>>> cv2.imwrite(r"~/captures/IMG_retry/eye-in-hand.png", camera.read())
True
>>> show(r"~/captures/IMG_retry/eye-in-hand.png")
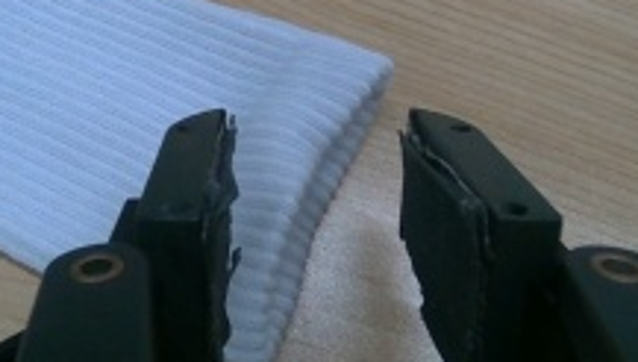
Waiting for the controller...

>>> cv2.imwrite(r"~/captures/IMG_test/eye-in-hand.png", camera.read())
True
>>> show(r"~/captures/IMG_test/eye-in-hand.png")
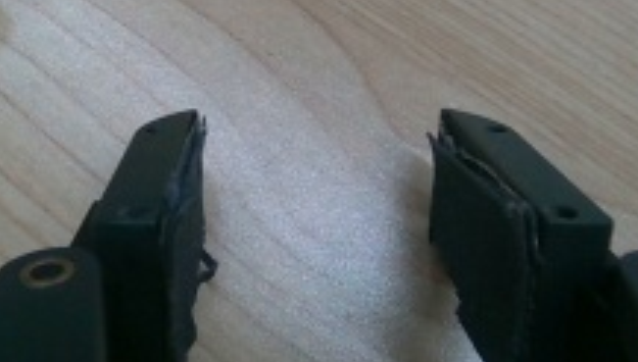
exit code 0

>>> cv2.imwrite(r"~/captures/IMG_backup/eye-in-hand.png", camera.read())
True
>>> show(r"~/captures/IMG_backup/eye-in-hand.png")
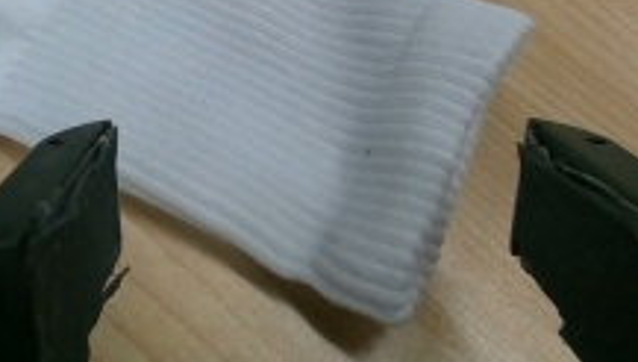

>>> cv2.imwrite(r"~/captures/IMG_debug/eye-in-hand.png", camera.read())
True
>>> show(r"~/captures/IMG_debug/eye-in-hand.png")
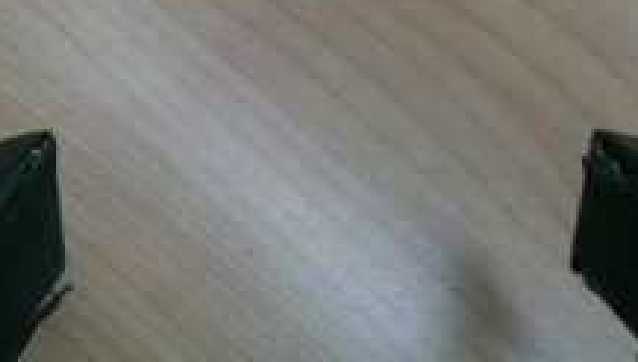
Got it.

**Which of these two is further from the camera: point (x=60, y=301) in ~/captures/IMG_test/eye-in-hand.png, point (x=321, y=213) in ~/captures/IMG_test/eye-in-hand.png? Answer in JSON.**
{"estimate": "point (x=321, y=213) in ~/captures/IMG_test/eye-in-hand.png"}

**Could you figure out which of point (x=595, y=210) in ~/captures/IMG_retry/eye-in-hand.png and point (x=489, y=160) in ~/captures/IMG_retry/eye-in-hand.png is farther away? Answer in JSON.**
{"estimate": "point (x=595, y=210) in ~/captures/IMG_retry/eye-in-hand.png"}

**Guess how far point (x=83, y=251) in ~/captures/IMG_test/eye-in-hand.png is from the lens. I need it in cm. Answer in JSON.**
{"estimate_cm": 6.8}

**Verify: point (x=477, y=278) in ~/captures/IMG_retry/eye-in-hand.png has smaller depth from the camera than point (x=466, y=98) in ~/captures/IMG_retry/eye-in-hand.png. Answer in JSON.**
{"estimate": true}

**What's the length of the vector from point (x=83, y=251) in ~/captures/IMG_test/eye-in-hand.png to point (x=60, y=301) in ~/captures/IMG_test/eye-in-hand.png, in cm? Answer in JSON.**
{"estimate_cm": 0.8}

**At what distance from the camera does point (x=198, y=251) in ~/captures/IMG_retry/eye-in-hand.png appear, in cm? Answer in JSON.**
{"estimate_cm": 7.1}

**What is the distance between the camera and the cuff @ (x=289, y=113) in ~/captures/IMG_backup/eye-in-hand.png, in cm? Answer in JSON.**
{"estimate_cm": 14.0}

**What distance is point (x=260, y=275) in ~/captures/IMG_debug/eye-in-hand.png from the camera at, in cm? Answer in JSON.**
{"estimate_cm": 12.3}

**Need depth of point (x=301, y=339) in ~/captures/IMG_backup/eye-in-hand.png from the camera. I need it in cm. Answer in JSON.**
{"estimate_cm": 13.2}

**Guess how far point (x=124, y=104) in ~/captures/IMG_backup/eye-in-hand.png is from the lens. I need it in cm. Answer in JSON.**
{"estimate_cm": 13.7}

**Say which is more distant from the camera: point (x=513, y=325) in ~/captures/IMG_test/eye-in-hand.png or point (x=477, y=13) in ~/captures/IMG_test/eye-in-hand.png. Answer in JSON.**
{"estimate": "point (x=477, y=13) in ~/captures/IMG_test/eye-in-hand.png"}

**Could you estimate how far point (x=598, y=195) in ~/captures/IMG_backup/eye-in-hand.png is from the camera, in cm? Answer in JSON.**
{"estimate_cm": 8.3}

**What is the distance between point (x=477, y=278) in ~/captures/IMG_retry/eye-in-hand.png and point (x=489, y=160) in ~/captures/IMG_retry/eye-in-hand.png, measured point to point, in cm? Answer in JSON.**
{"estimate_cm": 1.6}

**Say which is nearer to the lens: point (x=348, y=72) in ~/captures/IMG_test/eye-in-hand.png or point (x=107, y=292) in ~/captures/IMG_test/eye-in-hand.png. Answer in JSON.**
{"estimate": "point (x=107, y=292) in ~/captures/IMG_test/eye-in-hand.png"}

